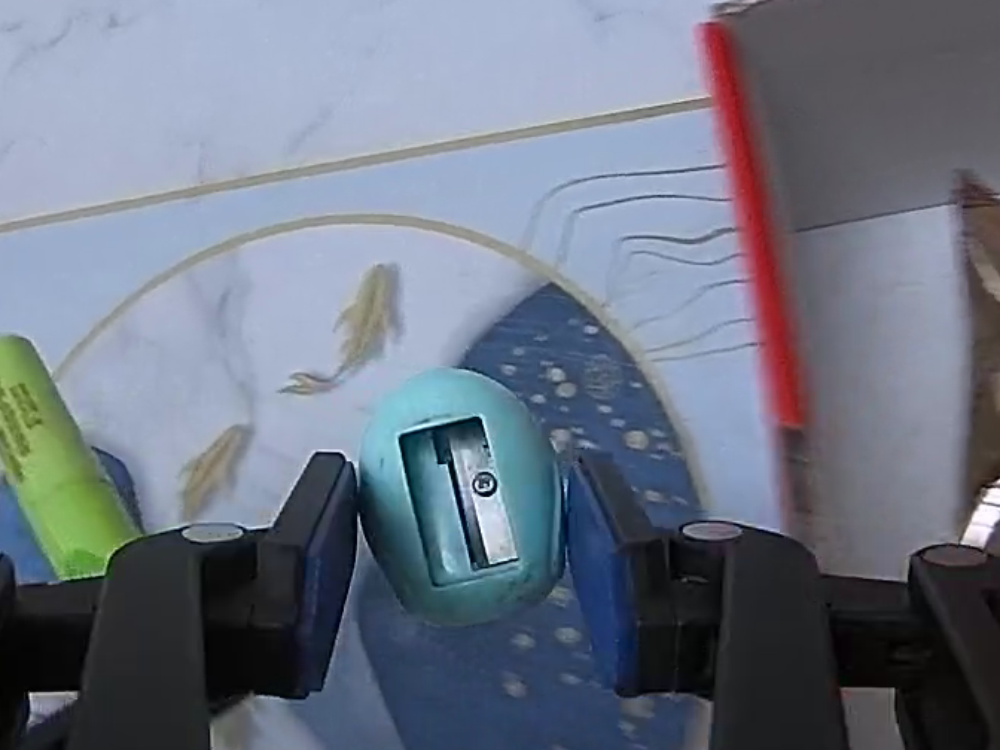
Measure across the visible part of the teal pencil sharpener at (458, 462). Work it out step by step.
True span: about 3.5 cm
Edge pixels: (455, 369), (465, 624)
Span in pixels = sqrt((465 - 455)^2 + (624 - 369)^2) = 255 px
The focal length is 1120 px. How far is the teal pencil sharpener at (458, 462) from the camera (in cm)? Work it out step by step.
Depth = focal length * true span / span in pixels = 1120 * 3.5 / 255 = 15.4 cm
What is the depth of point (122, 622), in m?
0.08
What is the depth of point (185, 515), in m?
0.34
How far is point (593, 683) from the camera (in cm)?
27.9
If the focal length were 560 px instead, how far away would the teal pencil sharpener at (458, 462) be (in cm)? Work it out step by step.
Depth = focal length * true span / span in pixels = 560 * 3.5 / 255 = 7.7 cm
